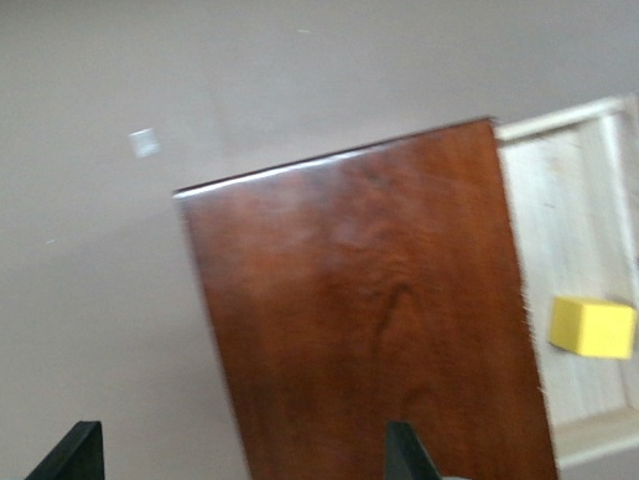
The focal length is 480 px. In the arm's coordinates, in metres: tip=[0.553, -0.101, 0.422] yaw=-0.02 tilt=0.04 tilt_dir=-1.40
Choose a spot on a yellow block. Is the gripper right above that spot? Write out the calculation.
Yellow block: pixel (588, 326)
Where the gripper would land: (260, 294)
Offset right in the image ≈ 0.304 m
Offset up in the image ≈ -0.050 m
Image right, in the arm's axes = (cos(yaw), sin(yaw)) = (cos(-0.02), sin(-0.02)) = (1.000, -0.020)
Image up, in the arm's axes = (-sin(yaw), cos(yaw)) = (0.020, 1.000)
Move = offset right × image right + offset up × image up = 0.304 × (1.000, -0.020) + (-0.050) × (0.020, 1.000) = (0.303, -0.056) m
Goal = tip + move = (0.553, -0.101) + (0.303, -0.056) = (0.856, -0.157) m
Length of the move = √(0.303² + (-0.056)²) = 0.308 m
Lined up (within 0.02 m)? 0.308 ≥ 0.02, so no
